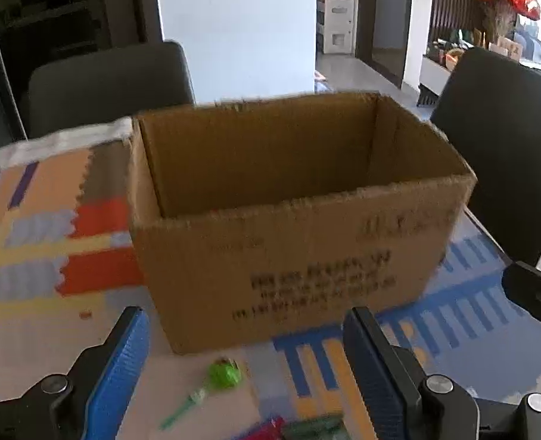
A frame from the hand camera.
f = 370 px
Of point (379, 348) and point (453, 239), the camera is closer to point (379, 348).
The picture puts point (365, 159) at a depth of 0.376 meters.
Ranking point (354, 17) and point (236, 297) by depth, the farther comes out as point (354, 17).
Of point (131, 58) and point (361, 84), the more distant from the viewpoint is point (361, 84).
